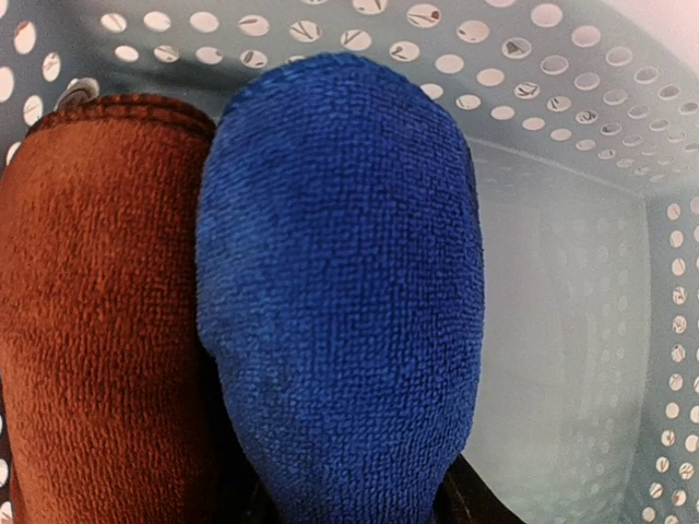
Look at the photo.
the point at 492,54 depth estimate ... 9.1 cm
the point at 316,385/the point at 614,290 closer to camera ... The point at 316,385
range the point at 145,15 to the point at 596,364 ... 21.3 cm
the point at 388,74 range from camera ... 5.5 cm
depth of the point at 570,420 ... 13.4 cm
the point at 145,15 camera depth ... 7.6 cm
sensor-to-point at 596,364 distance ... 14.0 cm
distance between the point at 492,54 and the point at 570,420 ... 14.8 cm
